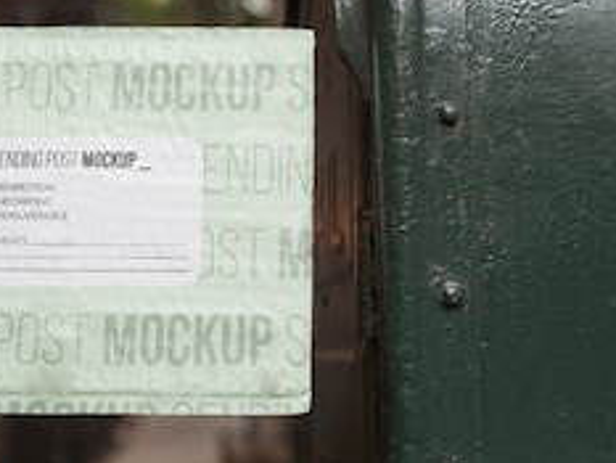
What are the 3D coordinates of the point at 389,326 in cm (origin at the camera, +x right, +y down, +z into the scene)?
(9, 11, 172)

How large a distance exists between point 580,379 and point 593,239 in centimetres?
16

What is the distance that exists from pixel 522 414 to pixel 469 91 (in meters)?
0.38

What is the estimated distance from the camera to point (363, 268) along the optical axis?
185 cm

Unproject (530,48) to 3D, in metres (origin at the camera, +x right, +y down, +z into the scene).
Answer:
(0.26, -0.21, 1.76)

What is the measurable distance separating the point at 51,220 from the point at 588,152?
2.07 feet

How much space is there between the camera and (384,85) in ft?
5.71

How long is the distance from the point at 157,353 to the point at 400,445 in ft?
1.05

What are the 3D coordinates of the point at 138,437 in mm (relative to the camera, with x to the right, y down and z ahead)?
(-2163, 2636, 18673)

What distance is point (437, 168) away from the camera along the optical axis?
5.65 feet

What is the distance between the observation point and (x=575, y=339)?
1734mm

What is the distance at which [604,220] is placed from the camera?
5.74 feet

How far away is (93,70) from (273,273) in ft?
1.06

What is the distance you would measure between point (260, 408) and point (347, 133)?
2.02 ft

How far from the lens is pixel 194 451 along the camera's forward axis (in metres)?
16.0

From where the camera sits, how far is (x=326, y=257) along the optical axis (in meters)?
2.33

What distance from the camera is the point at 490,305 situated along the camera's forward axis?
1725mm

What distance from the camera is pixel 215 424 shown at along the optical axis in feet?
65.4
